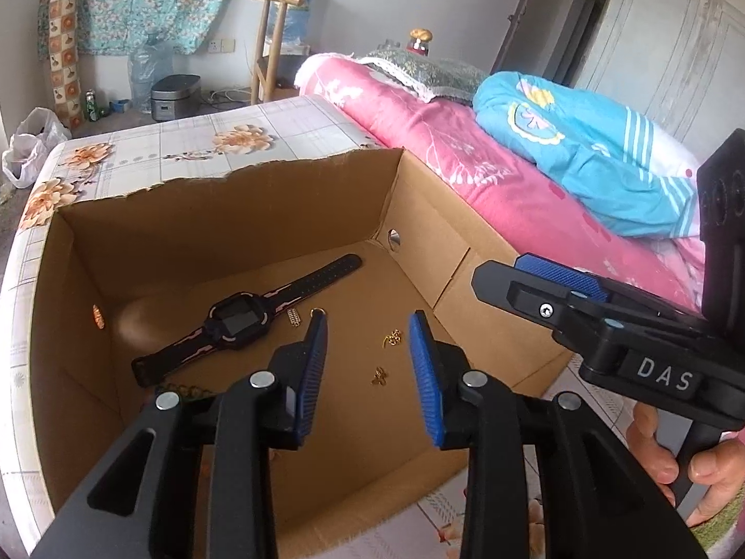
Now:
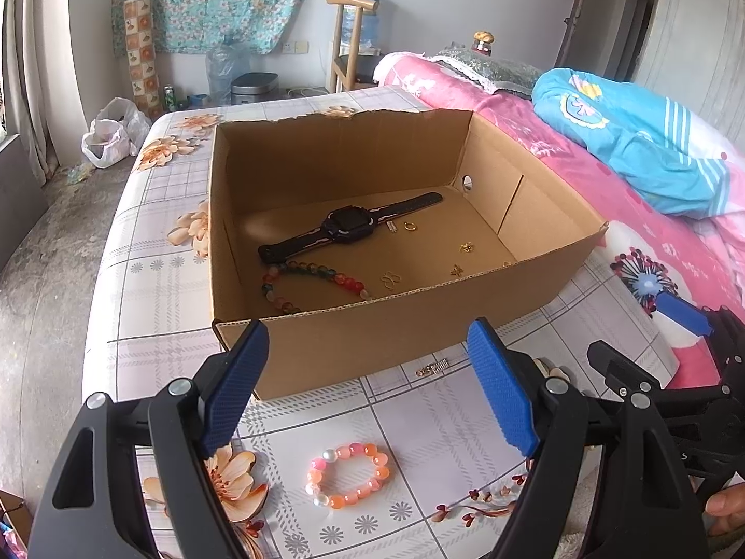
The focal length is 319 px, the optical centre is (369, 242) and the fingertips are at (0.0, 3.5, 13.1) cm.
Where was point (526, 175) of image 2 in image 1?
[473, 247]
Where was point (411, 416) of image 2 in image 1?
out of view
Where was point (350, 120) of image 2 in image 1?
[225, 181]
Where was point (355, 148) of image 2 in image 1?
[239, 214]
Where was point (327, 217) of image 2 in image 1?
[208, 315]
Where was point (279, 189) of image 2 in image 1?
[150, 275]
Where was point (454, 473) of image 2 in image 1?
out of view
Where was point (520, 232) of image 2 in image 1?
[463, 312]
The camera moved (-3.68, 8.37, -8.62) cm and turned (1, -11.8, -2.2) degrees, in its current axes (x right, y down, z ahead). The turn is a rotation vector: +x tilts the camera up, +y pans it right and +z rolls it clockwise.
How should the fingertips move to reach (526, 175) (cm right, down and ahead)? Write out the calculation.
In image 1: (473, 247)
Lens distortion: too large to triangulate
Depth by eye ≈ 30.3 cm
Right of the camera ≈ 16.6 cm
Down from the camera ≈ -7.1 cm
Offset = (right, down, depth) - fingertips = (16.6, -7.1, 30.3) - (0.0, 3.5, 13.1) = (16.6, -10.6, 17.2) cm
Between the fingers? no
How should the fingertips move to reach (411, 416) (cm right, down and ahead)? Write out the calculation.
In image 1: out of view, so can't triangulate
Depth by eye ≈ 21.1 cm
Right of the camera ≈ 3.1 cm
Down from the camera ≈ 13.0 cm
Offset = (right, down, depth) - fingertips = (3.1, 13.0, 21.1) - (0.0, 3.5, 13.1) = (3.1, 9.5, 8.0) cm
Between the fingers? no
